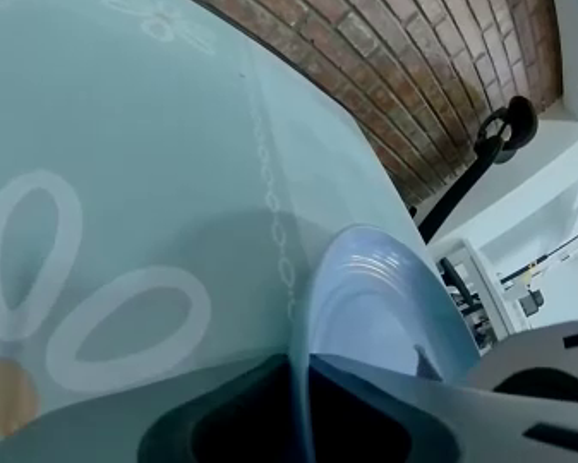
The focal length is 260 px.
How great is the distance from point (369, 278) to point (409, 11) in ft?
2.012

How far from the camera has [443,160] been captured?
2.904ft

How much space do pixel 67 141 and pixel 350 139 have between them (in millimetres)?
427

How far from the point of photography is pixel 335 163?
0.317 metres

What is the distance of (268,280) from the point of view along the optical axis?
0.143 meters

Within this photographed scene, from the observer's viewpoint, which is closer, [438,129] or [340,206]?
[340,206]

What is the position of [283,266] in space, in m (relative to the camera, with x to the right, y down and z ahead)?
(-0.003, 0.022, 0.157)

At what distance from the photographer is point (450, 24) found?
46.3 centimetres

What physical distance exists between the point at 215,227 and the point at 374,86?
0.638 meters

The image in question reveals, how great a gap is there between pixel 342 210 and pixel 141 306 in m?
0.205

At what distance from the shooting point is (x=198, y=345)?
0.098 metres

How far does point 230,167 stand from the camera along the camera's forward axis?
17.4 centimetres

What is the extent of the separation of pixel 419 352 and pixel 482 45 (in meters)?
0.797

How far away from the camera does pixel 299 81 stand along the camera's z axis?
0.444 metres

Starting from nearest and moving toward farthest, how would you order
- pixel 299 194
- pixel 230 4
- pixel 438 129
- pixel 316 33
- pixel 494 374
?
1. pixel 494 374
2. pixel 299 194
3. pixel 230 4
4. pixel 316 33
5. pixel 438 129

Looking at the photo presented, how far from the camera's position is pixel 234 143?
192 mm

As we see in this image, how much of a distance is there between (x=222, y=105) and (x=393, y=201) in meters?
0.313

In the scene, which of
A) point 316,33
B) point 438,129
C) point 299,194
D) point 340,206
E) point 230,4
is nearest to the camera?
point 299,194

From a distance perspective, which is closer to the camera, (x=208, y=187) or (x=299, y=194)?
(x=208, y=187)

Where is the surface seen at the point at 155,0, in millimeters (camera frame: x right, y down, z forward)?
(-176, -302, 247)

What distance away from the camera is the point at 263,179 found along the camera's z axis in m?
0.192

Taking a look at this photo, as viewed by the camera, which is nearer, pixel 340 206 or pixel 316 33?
pixel 340 206

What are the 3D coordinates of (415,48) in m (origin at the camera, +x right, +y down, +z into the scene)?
(0.309, -0.444, 0.513)
